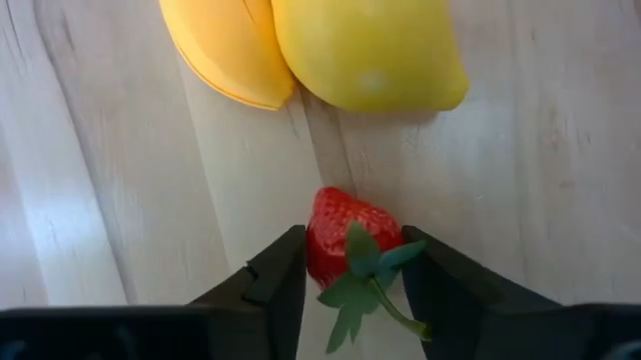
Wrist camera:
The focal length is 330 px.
Q1. Distance of the lemon seen at (366,54) from the lens? Give it in centimeters. Answer in JSON.
A1. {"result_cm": 8.1}

Q2. I'm wondering how far the lemon seen at (366,54) is from the banana seen at (225,50). Give it in centimeters. Answer in JSON.
A2. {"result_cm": 4.2}

Q3. The spot at (2,129) or the spot at (590,275), which one's closer? Answer in JSON.
A3. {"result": "spot at (590,275)"}

Q4. Depth-wise, which is further back, the banana seen at (225,50) or the spot at (153,43)? Answer in JSON.
A4. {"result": "spot at (153,43)"}

Q5. I need to know: is the strawberry seen at (346,245) over 5cm from the camera? Answer in JSON.
A5. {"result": true}

Q6. Where along the depth axis is the spot at (210,299), counting from the camera? Give it in centimeters. Answer in JSON.
A6. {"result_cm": 6.0}

Q7. Which is the far one, the spot at (327,74) or the spot at (532,299)? Answer in JSON.
A7. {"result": "spot at (327,74)"}

